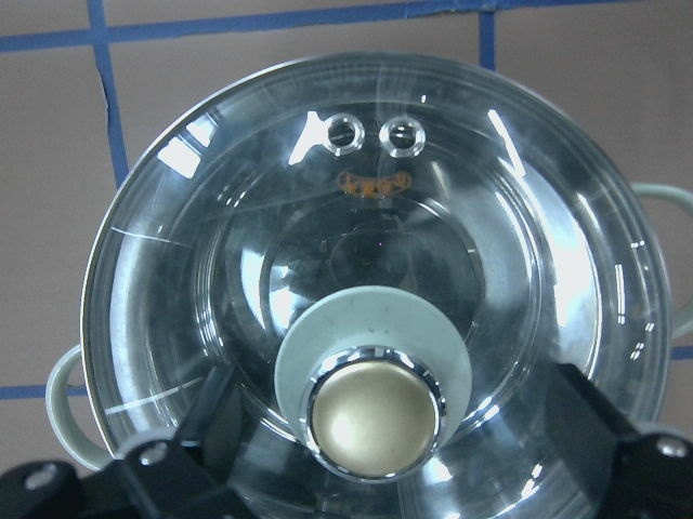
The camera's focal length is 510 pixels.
the spot at pixel column 574, row 158 or the spot at pixel column 646, row 115 nearer to camera
The spot at pixel column 574, row 158
the spot at pixel column 73, row 204 or the spot at pixel column 129, row 258 nearer to camera
The spot at pixel column 129, row 258
For this image, determine the depth of the spot at pixel column 649, row 409. A rough figure will do. Say it as you would aloud.
Twenty-one centimetres
